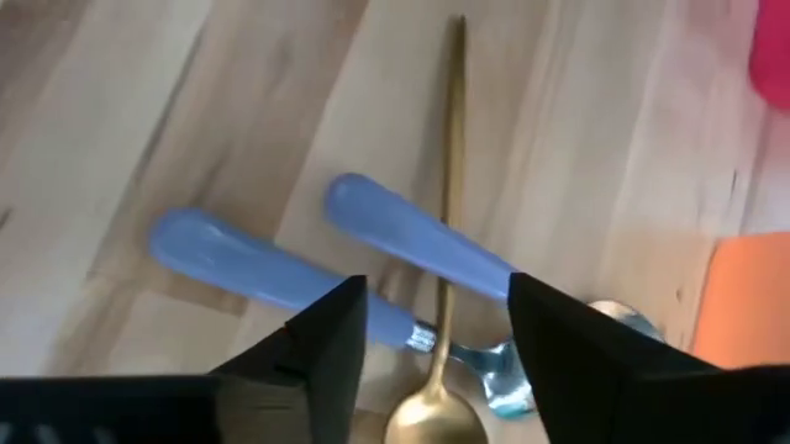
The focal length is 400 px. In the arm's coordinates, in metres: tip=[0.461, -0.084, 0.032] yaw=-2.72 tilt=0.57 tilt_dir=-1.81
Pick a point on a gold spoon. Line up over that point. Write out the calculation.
Gold spoon: pixel (435, 418)
Spot straight below the gripper: (395, 282)
Gap right in the picture ≈ 0.014 m
Gap up in the picture ≈ -0.049 m
Picture right, in the arm's axes = (cos(yaw), sin(yaw)) = (cos(-2.72), sin(-2.72)) = (-0.912, -0.409)
Picture up, in the arm's axes = (-sin(yaw), cos(yaw)) = (0.409, -0.912)
Move = gap right × picture right + gap up × picture up = 0.014 × (-0.912, -0.409) + (-0.049) × (0.409, -0.912) = (-0.033, 0.039) m
Goal = tip + move = (0.461, -0.084) + (-0.033, 0.039) = (0.428, -0.045) m
Distance to move = √((-0.033)² + 0.039²) = 0.051 m
Lined up before the move (within 0.02 m)? 0.051 ≥ 0.02, so no
